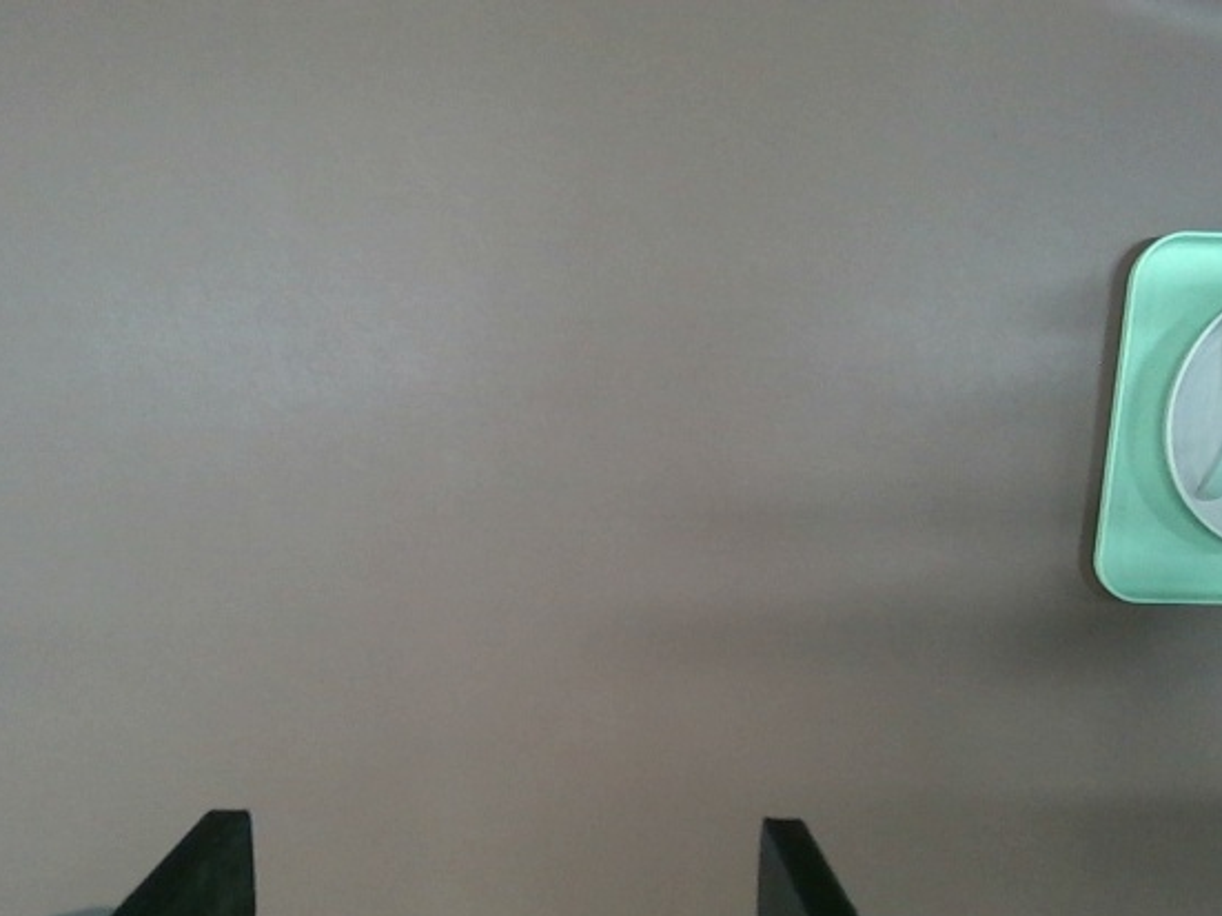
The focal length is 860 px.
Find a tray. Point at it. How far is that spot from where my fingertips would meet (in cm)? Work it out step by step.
Where the fingertips would meet: pixel (507, 866), depth ≈ 16.4 cm
Tray: pixel (1152, 424), depth ≈ 62.2 cm
Forward = object depth - fingertip depth = 62.2 - 16.4 = 45.8 cm
Right of the fingertips ≈ 44.2 cm
Down from the fingertips ≈ -14.8 cm
Distance = sqrt(forward^2 + right^2 + down^2) = sqrt(45.8^2 + 44.2^2 + (-14.8)^2) = 65.3 cm
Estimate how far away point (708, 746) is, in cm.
65.4
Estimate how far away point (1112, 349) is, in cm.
61.9
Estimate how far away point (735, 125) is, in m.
0.592
